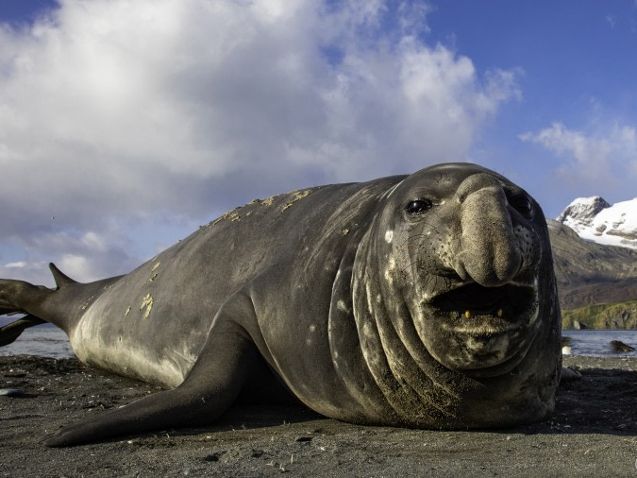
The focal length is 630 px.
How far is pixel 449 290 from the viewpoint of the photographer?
11.4 feet

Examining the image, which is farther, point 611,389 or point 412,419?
point 611,389

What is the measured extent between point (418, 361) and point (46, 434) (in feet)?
8.24

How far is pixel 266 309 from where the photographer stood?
5141mm

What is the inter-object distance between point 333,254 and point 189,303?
2182 millimetres

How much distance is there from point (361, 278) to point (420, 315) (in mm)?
784

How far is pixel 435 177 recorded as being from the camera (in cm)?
404

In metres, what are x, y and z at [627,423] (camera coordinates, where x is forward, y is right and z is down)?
(4.55, 2.27, 1.36)

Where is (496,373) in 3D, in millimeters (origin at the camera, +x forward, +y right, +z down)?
(3806, 1087, 820)

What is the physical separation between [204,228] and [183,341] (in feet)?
5.76

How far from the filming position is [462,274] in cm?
332

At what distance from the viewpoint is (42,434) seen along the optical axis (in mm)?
4324

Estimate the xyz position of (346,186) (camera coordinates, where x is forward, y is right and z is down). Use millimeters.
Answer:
(6213, 280, -513)

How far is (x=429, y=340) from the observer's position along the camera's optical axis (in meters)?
3.67

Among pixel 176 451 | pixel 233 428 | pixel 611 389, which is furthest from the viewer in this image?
pixel 611 389

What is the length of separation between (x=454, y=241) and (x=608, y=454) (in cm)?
148

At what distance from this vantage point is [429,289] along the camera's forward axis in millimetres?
3564

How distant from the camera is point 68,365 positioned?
31.0ft

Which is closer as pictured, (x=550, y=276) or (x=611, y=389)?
(x=550, y=276)

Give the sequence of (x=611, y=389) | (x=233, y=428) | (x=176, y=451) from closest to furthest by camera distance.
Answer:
(x=176, y=451) < (x=233, y=428) < (x=611, y=389)

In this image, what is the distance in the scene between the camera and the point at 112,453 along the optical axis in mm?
3635

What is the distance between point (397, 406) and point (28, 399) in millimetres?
3800

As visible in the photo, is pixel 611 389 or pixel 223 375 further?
pixel 611 389
